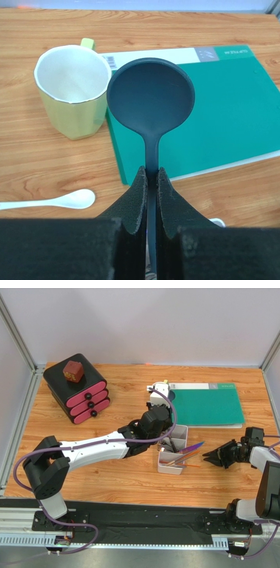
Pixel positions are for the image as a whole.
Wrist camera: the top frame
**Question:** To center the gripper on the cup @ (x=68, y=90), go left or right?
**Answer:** left

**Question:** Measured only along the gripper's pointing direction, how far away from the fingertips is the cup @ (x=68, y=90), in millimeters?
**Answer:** approx. 198 millimeters

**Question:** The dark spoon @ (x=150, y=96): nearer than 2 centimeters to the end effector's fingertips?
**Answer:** no

